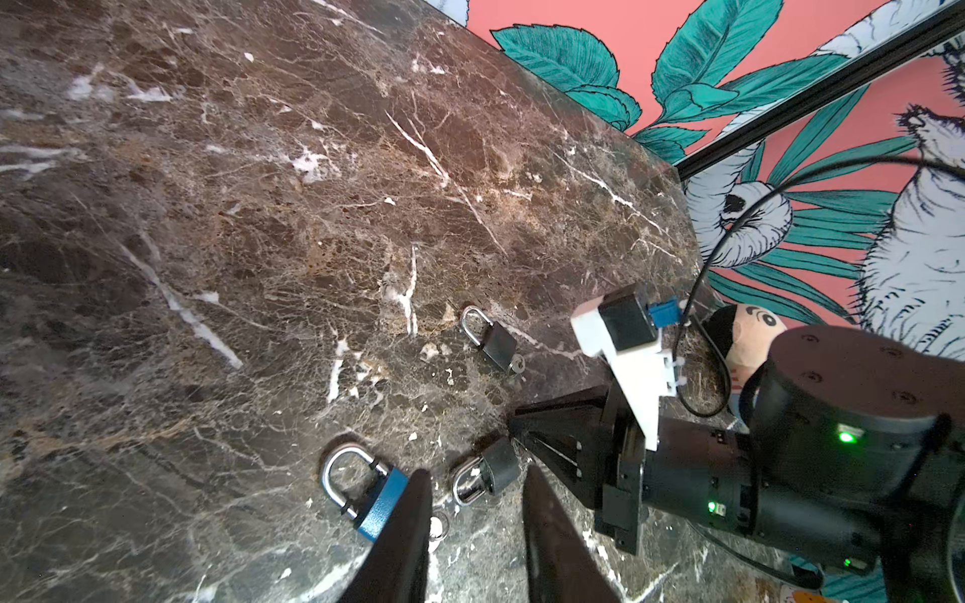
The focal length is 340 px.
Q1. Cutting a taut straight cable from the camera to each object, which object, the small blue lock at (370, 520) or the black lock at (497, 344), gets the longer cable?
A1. the black lock

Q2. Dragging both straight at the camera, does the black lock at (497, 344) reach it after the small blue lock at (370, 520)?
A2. yes

